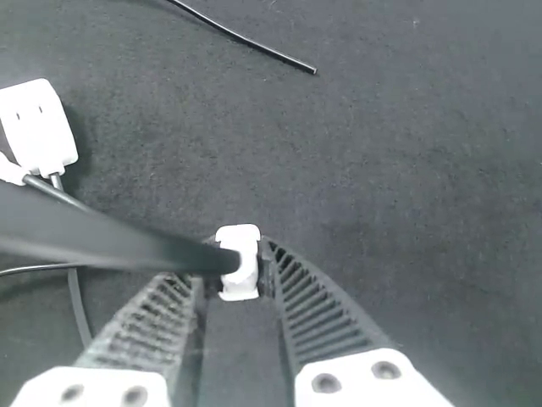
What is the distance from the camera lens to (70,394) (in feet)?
0.237

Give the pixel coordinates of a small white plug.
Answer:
[237,244]

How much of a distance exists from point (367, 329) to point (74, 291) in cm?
16.7

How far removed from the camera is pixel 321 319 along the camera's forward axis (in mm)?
92

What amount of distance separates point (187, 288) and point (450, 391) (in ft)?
0.537

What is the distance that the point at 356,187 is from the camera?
22.8 cm

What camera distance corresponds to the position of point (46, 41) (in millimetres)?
250

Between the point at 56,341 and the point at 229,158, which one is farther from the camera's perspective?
the point at 229,158

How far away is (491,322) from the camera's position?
0.207 meters

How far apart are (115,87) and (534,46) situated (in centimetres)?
28.4

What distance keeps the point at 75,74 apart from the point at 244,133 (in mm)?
113

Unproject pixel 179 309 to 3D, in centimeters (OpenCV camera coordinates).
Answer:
(-2.1, 2.8, 9.6)

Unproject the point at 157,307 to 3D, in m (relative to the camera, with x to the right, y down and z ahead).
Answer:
(-0.027, 0.027, 0.095)

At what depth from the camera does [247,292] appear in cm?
12.2

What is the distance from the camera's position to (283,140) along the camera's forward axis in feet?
0.772

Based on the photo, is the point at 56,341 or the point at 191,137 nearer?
the point at 56,341

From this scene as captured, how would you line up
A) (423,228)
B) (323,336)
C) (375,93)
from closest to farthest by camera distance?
(323,336), (423,228), (375,93)

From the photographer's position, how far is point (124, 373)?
7.6cm
